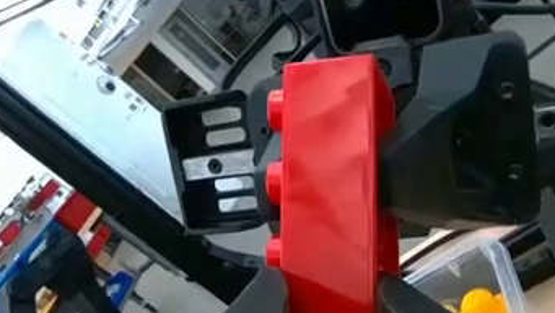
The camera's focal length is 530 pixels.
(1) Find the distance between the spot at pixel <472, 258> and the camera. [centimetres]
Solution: 44.2 cm
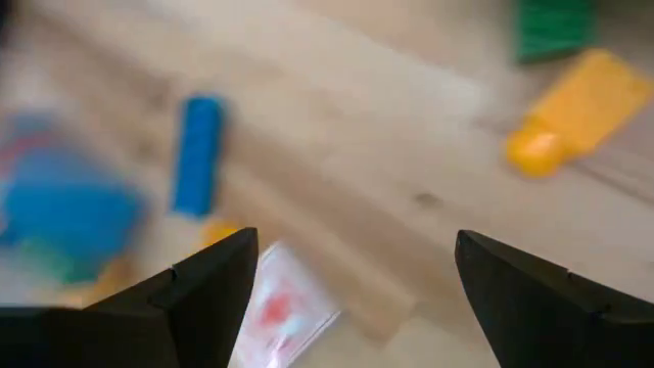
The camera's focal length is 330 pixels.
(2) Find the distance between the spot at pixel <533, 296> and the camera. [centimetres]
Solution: 7.2 cm
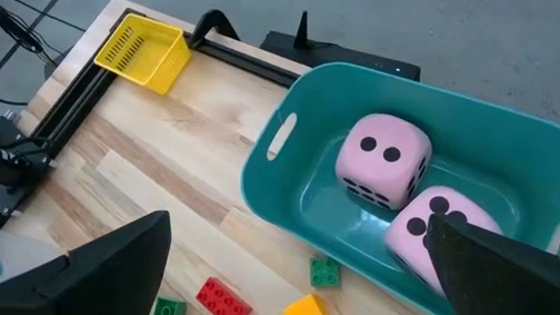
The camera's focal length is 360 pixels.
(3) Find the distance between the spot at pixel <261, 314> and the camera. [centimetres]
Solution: 43.0 cm
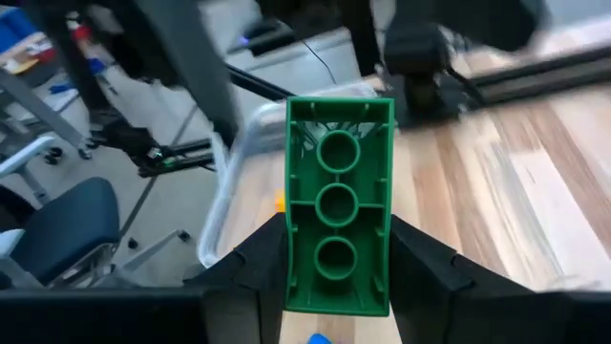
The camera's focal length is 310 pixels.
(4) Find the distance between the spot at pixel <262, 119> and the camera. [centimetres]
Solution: 47.1 cm
